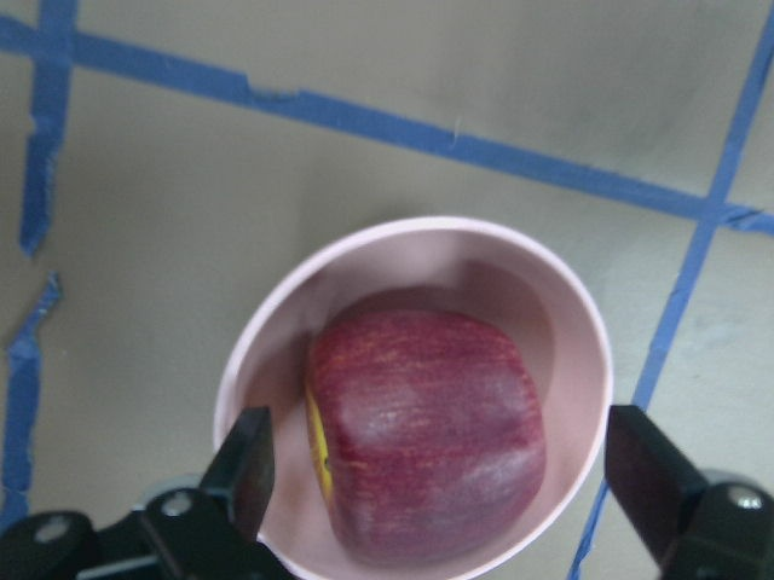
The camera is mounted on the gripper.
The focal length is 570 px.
What distance along the pointing axis separates the jaws from the bowl @ column 514, row 291? A rough figure will do. Say it as you would aloud. Thirty-six millimetres.
Alignment to the bowl @ column 514, row 291, two components please: lateral and vertical. A rough figure will do. Say it as you would aloud. Twenty-seven millimetres right, thirty-one millimetres up.
